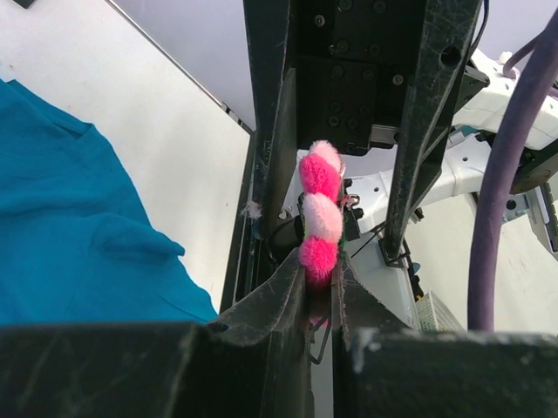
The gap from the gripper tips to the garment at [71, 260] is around 26.2 cm.
